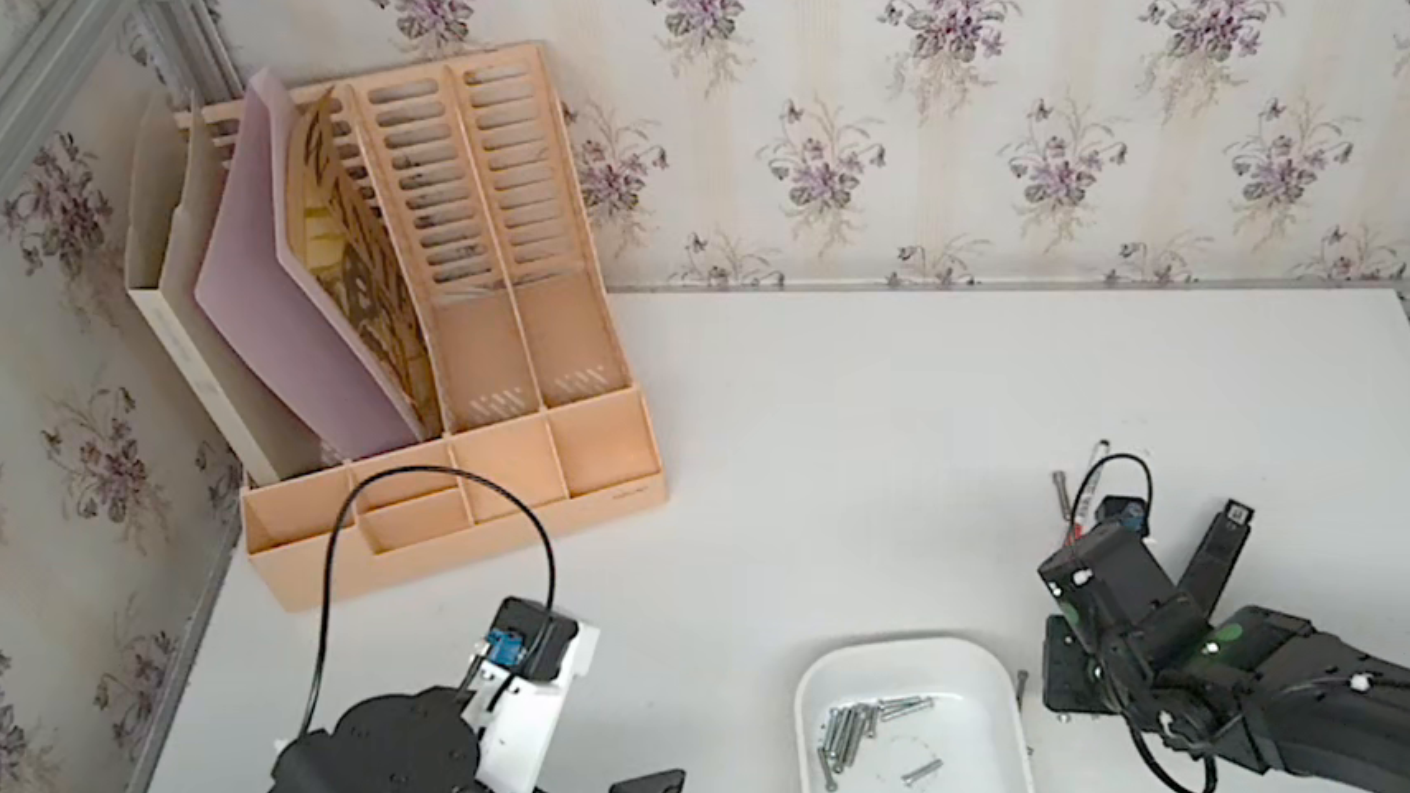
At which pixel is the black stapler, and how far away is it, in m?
(1211, 566), 0.997 m
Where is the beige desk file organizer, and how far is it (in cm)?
(451, 201), 111.2 cm
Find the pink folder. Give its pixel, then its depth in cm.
(239, 271), 83.9 cm
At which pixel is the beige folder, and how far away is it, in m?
(180, 160), 0.886 m
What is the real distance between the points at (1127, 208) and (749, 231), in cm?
38.0
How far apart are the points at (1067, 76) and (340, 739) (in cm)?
86.1
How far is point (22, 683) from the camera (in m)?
0.840
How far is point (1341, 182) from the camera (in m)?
1.190
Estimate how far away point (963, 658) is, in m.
0.905
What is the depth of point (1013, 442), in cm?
111.6
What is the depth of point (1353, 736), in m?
0.569
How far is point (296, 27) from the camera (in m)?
1.059
